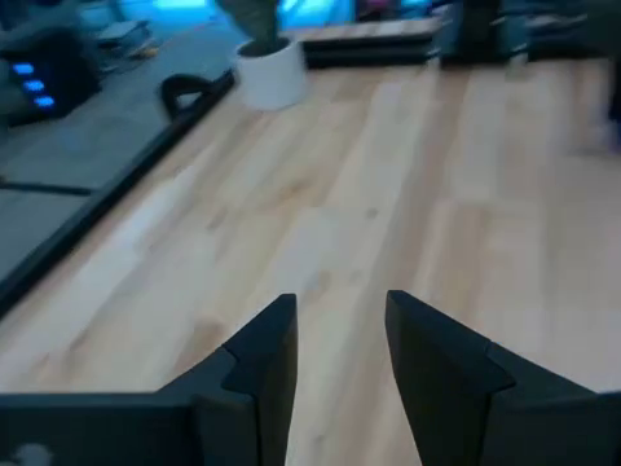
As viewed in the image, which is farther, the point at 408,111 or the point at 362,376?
the point at 408,111

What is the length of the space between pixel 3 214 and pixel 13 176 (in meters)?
0.429

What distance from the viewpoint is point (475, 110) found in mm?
508

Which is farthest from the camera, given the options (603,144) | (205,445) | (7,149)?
(7,149)

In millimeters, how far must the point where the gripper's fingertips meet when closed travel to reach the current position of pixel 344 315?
226

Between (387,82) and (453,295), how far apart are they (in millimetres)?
403

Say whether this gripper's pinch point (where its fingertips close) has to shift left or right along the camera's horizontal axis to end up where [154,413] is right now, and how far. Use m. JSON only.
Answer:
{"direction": "left", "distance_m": 0.021}

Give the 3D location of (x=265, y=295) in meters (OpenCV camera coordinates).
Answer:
(-0.039, 0.054, 0.363)

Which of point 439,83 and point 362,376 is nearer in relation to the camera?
point 362,376

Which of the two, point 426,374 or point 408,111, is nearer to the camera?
point 426,374

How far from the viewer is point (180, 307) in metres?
0.374

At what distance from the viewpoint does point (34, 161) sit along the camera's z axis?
2730mm

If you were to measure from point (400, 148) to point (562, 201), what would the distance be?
0.586 feet

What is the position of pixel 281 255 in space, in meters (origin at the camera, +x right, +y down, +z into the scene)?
(-0.028, 0.021, 0.397)

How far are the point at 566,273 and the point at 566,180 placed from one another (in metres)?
0.116

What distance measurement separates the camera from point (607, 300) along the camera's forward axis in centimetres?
29.0

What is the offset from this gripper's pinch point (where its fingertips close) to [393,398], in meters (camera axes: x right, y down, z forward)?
(0.047, 0.087, 0.163)

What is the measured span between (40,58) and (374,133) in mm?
3354

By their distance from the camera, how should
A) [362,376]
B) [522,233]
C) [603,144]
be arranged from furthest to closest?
[603,144] > [522,233] > [362,376]

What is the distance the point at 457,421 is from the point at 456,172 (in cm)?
39.3

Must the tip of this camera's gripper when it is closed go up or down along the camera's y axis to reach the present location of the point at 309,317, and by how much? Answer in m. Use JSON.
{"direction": "down", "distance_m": 0.047}

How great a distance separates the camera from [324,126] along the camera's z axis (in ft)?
1.849

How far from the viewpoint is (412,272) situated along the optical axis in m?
0.346

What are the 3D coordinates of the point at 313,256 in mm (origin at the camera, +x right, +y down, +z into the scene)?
(3, 22, 386)

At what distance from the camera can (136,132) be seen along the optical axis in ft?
9.207

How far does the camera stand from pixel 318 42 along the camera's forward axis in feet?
2.399

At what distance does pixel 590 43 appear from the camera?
1.130 ft
